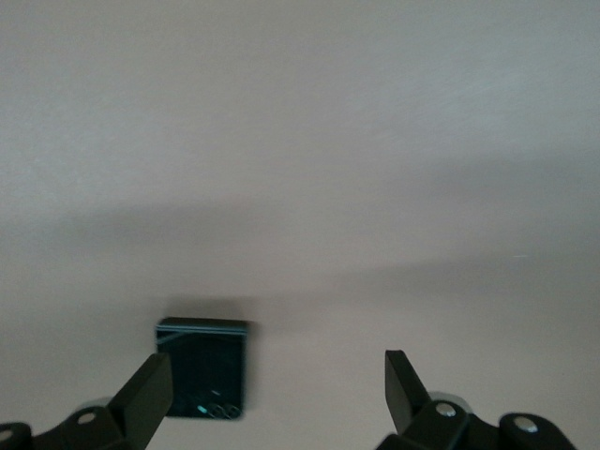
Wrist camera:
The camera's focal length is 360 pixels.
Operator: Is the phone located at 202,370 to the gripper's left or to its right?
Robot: Left.
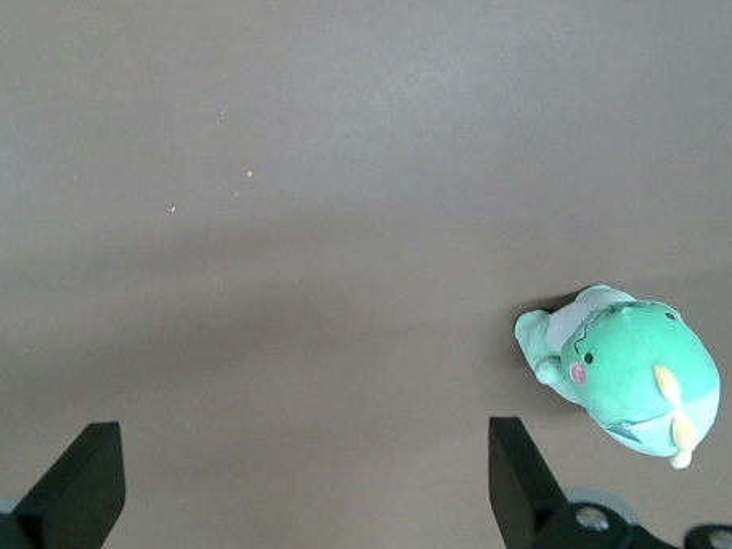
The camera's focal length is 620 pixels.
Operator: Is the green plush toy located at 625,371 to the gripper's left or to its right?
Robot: Right.
